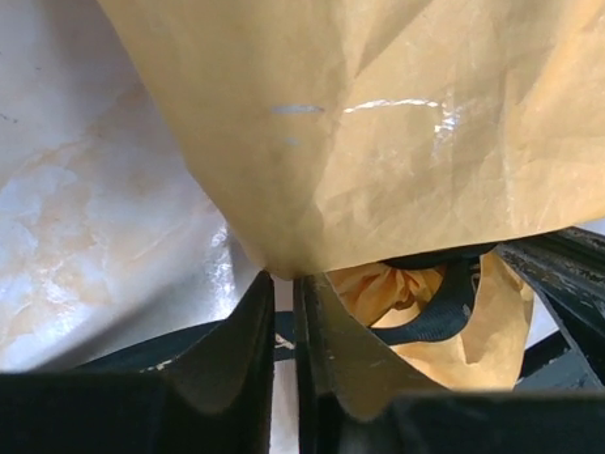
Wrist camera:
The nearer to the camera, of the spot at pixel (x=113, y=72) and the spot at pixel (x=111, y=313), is the spot at pixel (x=113, y=72).
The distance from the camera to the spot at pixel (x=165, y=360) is 9 cm.
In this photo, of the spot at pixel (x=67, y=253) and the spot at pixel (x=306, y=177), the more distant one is the spot at pixel (x=67, y=253).
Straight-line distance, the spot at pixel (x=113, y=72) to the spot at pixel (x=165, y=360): 8 cm.
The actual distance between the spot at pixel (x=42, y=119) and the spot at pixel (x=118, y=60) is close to 2 cm.
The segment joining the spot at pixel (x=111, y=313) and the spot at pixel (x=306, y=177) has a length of 9 cm.
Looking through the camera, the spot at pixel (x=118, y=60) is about 13 cm away.
